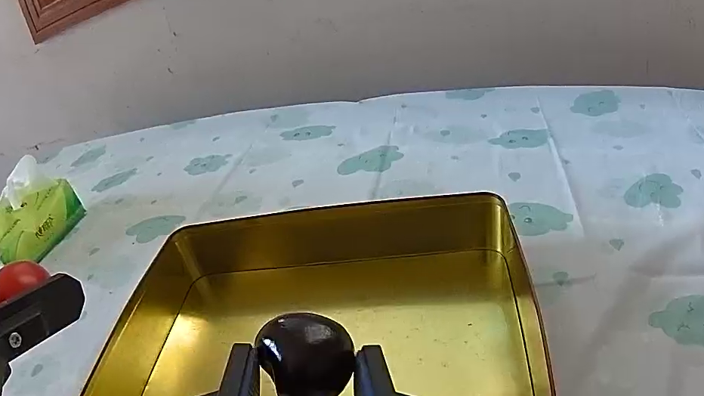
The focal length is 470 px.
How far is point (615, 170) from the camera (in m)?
0.341
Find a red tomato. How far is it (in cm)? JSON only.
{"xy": [15, 277], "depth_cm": 14.9}
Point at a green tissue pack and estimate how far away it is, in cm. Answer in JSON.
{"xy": [36, 209], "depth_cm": 46.5}
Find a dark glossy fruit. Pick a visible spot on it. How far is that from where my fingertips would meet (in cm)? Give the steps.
Where the fingertips would meet: at (309, 369), depth ≈ 12.9 cm
Dark glossy fruit: at (305, 353), depth ≈ 11.5 cm
Ahead = object depth − fingertip depth = 11.5 − 12.9 = -1.4 cm
Right of the fingertips ≈ -0.1 cm
Down from the fingertips ≈ -0.8 cm
Straight-line distance = √(ahead² + right² + down²) = √((-1.4)² + (-0.1)² + (-0.8)²) = 1.6 cm
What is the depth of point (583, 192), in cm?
33.2
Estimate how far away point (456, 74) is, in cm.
63.4
